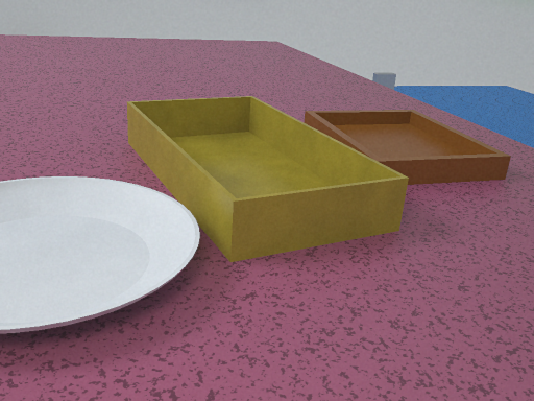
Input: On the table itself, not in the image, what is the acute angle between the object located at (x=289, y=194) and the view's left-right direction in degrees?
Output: roughly 63 deg
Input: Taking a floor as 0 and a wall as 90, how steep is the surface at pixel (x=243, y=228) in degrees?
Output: roughly 90 deg
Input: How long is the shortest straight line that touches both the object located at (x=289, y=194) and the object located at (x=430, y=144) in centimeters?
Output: roughly 4 cm
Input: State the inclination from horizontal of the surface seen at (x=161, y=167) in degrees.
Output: roughly 90 deg
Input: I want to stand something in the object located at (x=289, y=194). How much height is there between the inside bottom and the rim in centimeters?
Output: roughly 4 cm
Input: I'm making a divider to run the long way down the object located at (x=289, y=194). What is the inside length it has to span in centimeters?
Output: roughly 26 cm
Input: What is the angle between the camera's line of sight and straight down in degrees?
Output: roughly 67 deg
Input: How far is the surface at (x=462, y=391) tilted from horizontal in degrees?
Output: roughly 0 deg
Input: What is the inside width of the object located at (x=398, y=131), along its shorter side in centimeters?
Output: roughly 13 cm
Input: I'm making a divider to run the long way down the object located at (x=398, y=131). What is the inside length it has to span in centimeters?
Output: roughly 17 cm
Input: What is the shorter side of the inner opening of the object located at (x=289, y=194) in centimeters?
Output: roughly 14 cm
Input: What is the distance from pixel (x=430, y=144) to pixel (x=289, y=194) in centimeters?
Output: roughly 32 cm
